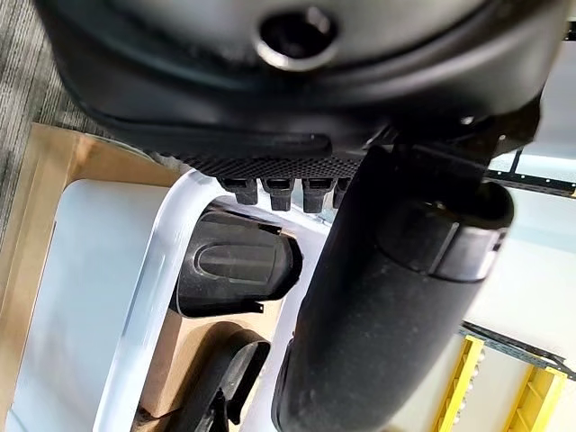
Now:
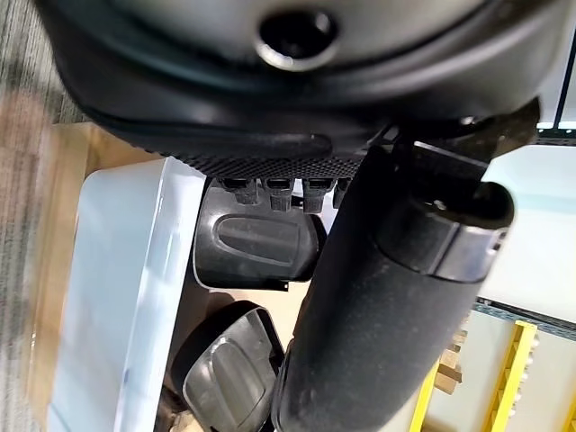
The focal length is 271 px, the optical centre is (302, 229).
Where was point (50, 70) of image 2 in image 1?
[35, 67]
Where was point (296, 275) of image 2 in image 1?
[271, 293]
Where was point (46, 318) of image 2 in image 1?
[11, 320]
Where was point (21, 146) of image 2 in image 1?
out of view
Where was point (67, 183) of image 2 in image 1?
[43, 184]
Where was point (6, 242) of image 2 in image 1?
out of view
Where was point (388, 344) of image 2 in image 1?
moved
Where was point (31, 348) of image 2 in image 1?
out of view
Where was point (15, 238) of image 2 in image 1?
out of view
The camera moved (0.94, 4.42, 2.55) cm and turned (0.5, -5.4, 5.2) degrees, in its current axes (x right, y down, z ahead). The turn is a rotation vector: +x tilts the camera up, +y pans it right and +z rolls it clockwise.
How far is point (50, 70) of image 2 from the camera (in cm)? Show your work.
Match in image 1: (35, 67)
Lens distortion: too large to triangulate
Estimated depth ≈ 43.8 cm
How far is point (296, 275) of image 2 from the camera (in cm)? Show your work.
Match in image 1: (271, 293)
Lens distortion: small
Corrected for the turn = (271, 293) rotated by (-0.5, 5.4, -5.2) degrees = (303, 297)
Parallax in y = 297 − 275 = 22 px
Pixels from centre = 297 − 229 = 68 px
Depth = (focal length × move down − pixels from centre × move ahead) ÷ parallax = (271 × 4.42 − 68 × 2.55) ÷ 22 = (1197.82 − 173.4) ÷ 22 = 1024.42 ÷ 22 = 46.6 cm
